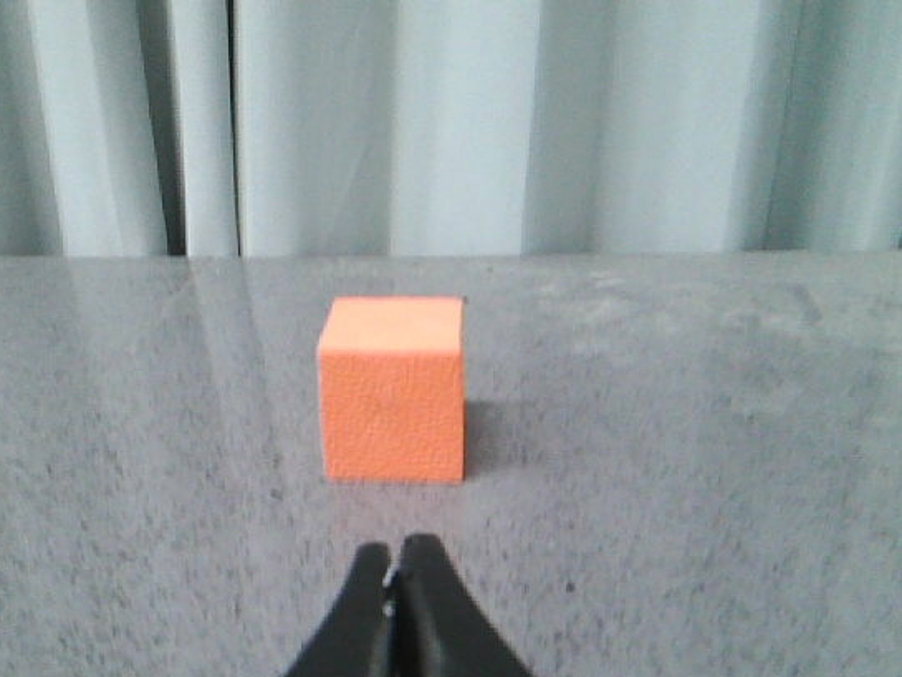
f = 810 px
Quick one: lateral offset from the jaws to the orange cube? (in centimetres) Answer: left 0.6cm
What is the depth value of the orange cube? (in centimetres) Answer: 32.3cm
